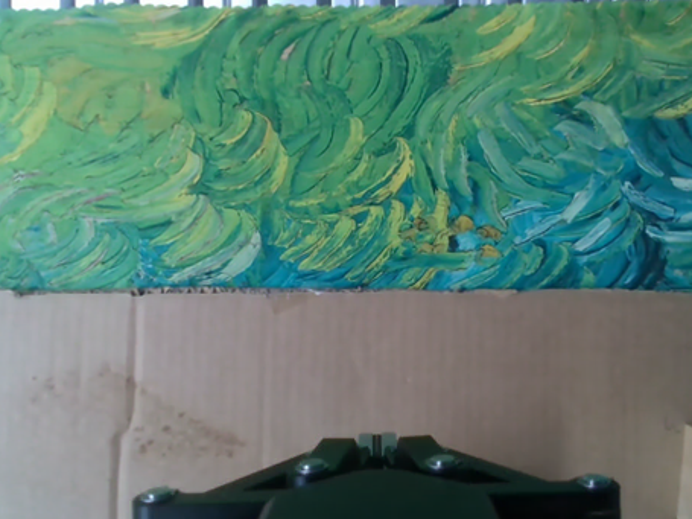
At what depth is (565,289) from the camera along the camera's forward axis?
16.48 inches

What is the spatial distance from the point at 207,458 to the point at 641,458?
0.263 m

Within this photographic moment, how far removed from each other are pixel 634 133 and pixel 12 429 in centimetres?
42.2

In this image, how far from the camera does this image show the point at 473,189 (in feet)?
1.395

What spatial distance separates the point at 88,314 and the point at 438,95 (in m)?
0.254

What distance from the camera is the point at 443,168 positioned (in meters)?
0.426

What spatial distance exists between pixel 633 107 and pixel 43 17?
37.3 cm

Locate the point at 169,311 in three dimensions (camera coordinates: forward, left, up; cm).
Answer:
(42.8, 10.7, -3.2)

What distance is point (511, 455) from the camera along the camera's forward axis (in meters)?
0.415

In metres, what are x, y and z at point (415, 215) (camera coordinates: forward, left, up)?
(0.427, -0.044, 0.028)

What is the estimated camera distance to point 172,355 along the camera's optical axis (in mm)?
427

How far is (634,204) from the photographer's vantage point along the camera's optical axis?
1.376 ft

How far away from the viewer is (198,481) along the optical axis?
16.67 inches

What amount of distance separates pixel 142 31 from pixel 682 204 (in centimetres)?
35.4

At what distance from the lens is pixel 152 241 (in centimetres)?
43.5

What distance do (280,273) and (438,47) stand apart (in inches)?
6.77

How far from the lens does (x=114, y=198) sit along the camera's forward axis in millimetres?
438

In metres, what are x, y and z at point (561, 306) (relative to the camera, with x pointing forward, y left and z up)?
(0.417, -0.133, -0.029)
